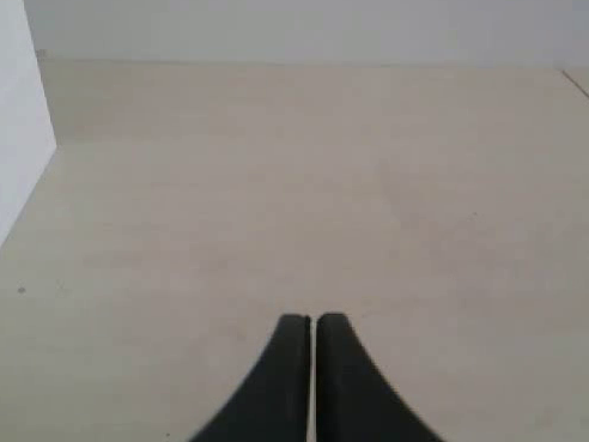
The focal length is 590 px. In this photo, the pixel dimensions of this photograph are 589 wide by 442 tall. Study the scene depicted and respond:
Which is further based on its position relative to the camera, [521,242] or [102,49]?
[102,49]

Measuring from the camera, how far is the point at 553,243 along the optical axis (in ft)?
1.360

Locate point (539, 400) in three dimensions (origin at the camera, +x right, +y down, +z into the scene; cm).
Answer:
(12.7, 9.3, 30.7)

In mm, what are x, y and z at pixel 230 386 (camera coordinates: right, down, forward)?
(-33, 85, 311)

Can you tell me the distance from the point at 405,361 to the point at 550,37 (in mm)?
494

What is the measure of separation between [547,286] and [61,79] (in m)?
0.498

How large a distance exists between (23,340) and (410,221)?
0.850 feet

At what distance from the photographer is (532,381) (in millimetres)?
317

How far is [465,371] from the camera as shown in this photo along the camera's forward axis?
32.1 cm

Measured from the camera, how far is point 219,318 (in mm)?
349

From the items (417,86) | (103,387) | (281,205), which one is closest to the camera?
(103,387)

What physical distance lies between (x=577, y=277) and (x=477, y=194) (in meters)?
0.105

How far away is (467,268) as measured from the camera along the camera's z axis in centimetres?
38.9

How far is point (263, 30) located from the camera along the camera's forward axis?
0.644m

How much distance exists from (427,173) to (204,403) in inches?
10.83

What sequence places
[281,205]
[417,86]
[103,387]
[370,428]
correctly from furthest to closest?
[417,86]
[281,205]
[103,387]
[370,428]

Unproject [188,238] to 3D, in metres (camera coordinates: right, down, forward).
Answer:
(-0.072, 0.012, 0.407)

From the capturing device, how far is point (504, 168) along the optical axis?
49.7 cm

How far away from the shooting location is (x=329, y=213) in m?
0.436

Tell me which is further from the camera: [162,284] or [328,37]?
[328,37]

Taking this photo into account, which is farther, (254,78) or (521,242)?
(254,78)

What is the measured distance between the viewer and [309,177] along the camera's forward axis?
474mm
